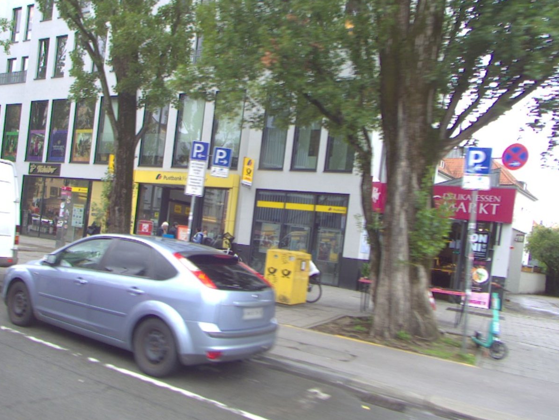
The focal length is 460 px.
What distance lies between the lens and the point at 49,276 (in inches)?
229

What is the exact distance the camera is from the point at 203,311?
15.5 feet

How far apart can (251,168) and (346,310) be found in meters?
9.46

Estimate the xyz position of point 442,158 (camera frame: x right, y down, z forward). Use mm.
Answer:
(3020, -911, 9221)

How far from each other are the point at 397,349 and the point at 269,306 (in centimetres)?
319

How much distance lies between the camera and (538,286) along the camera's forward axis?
41713mm

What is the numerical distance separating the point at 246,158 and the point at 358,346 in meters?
13.0

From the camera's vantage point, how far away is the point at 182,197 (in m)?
24.4

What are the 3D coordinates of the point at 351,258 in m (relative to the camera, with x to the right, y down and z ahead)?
(2.73, 1.78, 18.07)

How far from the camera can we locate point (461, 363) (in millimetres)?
7461

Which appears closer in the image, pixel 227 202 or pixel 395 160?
pixel 395 160

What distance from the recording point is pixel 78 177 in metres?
24.7

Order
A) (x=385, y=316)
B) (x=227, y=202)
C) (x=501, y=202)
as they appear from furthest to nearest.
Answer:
(x=227, y=202), (x=501, y=202), (x=385, y=316)

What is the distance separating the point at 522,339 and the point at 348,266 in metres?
8.10

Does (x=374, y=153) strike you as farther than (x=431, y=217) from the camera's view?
Yes

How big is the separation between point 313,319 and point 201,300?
17.7 feet

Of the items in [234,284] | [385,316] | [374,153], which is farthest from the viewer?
[374,153]

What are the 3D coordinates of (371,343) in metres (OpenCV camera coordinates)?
(1.57, 2.21, 8.07)

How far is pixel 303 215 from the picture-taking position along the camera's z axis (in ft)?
68.9

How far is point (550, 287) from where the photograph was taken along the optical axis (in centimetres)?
4484

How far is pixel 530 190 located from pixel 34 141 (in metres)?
64.6

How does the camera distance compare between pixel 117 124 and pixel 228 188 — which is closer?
pixel 117 124

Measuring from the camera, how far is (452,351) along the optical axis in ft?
26.7
